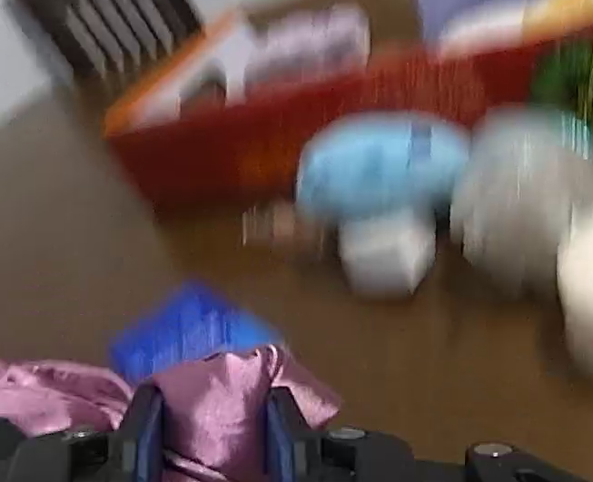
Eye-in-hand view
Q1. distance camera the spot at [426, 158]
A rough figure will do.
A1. Its depth is about 27 cm.

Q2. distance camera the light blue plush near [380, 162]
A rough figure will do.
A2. Its depth is about 28 cm.

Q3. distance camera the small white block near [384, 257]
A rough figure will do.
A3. Its depth is about 28 cm.

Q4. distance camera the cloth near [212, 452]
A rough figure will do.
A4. Its depth is about 13 cm.

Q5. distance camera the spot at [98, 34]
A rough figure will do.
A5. Its depth is about 111 cm.

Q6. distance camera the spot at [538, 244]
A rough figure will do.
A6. Its depth is about 23 cm.

